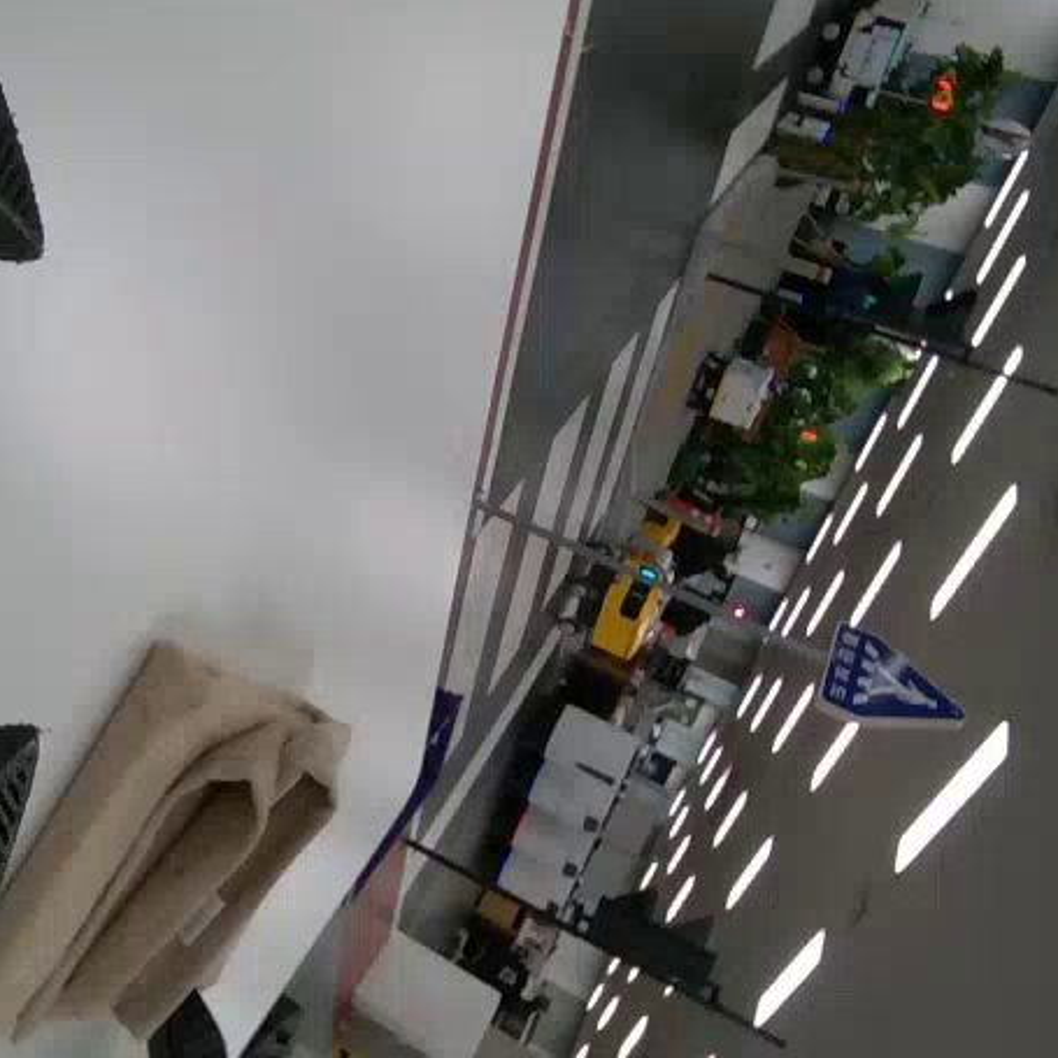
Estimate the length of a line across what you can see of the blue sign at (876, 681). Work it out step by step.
Actual size ~ 48.4 cm
Opposite edges: (828, 668), (951, 703)
Size in pixels = sqrt((951 - 828)**2 + (703 - 668)**2) = 128 px
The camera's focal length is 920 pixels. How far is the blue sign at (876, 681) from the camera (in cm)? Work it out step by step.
Distance = focal length * actual size / size in pixels = 920 * 48.4 / 128 = 347.9 cm
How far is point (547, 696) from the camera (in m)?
8.91
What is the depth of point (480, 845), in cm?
864.9
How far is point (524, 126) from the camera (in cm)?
55.0
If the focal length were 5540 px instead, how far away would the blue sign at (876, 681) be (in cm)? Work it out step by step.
Distance = focal length * actual size / size in pixels = 5540 * 48.4 / 128 = 2094.8 cm
